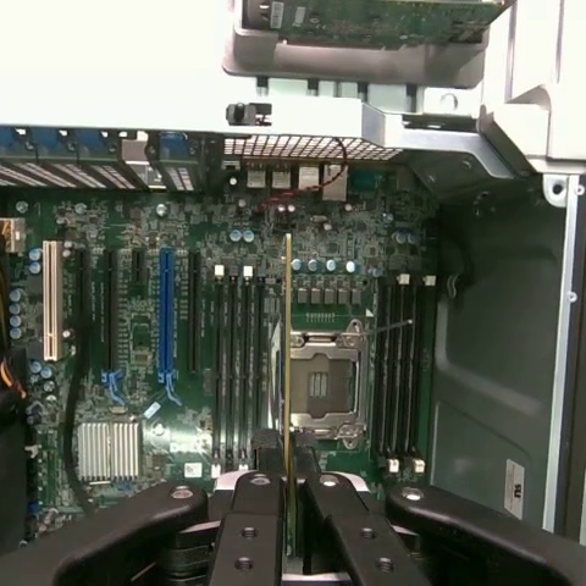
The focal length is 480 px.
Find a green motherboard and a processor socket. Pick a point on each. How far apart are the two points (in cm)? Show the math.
Green motherboard: pixel (178, 274), depth ≈ 36.0 cm
Processor socket: pixel (329, 359), depth ≈ 36.9 cm
Gap in the image plane ≈ 13.1 cm
Depth gap = 36.9 - 36.0 = 0.9 cm
Total distance = √(gap in the image plane² + depth gap²) = √(13.1² + 0.9²) = 13.1 cm
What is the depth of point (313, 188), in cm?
33.5
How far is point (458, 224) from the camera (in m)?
0.343
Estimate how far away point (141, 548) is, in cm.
9.1
